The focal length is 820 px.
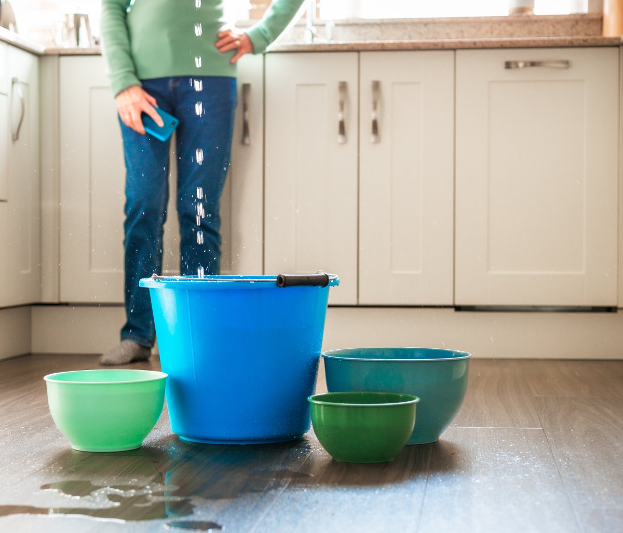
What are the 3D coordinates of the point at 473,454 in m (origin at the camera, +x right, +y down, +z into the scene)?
(0.24, 0.28, 1.20)

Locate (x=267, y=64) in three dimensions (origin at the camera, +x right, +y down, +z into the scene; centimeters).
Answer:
(-13, -58, 236)

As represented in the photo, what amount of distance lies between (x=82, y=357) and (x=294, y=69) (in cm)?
103

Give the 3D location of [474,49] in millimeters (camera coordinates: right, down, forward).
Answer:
(459, -610, 2301)

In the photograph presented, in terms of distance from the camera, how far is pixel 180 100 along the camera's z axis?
2.20m

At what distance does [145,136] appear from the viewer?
2203 mm

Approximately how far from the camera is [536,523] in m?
0.87

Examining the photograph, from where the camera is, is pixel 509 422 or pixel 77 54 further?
pixel 77 54

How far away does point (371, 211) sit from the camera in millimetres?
2330

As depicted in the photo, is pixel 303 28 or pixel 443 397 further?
pixel 303 28

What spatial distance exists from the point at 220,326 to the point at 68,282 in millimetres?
1341

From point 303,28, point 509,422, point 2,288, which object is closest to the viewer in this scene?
point 509,422

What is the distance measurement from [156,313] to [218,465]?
29cm

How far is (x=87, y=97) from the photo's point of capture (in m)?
2.42

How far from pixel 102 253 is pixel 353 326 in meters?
0.77

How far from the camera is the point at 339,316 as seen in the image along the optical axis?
7.80 ft

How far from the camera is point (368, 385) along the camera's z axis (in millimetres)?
1246

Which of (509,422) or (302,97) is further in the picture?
(302,97)

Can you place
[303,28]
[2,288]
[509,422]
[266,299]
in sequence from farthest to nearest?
[303,28] → [2,288] → [509,422] → [266,299]

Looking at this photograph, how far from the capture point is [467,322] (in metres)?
2.35

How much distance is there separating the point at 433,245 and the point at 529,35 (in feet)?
3.05

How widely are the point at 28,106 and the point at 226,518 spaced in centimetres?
180

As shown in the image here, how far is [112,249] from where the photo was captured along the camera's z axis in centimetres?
241
